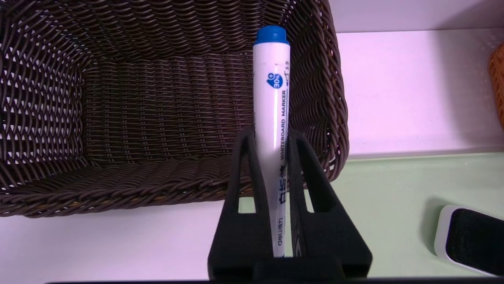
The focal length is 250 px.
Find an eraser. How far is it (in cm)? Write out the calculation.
Position in the image: (470, 237)
Edge pixels: (464, 267), (481, 213)
Size in the image = √((481 − 464)² + (267 − 213)²) = 57 px
Physical size ≈ 5.7 cm
Depth = focal length × physical size ÷ size in the image = 250 × 5.7 ÷ 57 = 25.0 cm
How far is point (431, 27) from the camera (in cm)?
32.7
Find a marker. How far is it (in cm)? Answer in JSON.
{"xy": [272, 118], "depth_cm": 12.2}
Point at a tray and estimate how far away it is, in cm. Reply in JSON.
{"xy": [394, 185], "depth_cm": 29.1}
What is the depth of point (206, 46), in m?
0.29
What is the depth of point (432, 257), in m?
0.28
